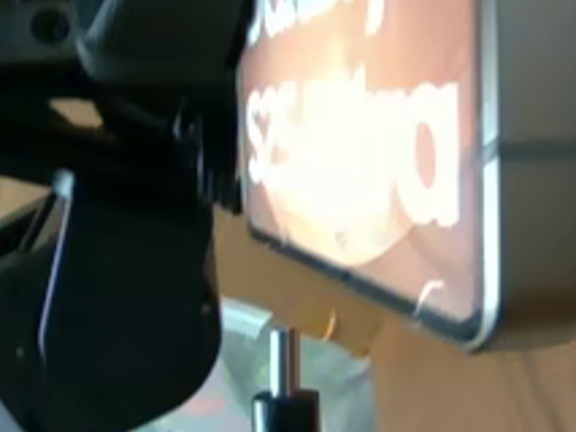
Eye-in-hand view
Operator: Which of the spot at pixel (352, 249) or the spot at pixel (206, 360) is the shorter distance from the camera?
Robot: spot at pixel (352, 249)
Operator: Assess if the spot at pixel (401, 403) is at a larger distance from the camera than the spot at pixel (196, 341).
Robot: Yes
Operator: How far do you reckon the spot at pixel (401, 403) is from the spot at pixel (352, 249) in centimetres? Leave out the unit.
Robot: 68.2
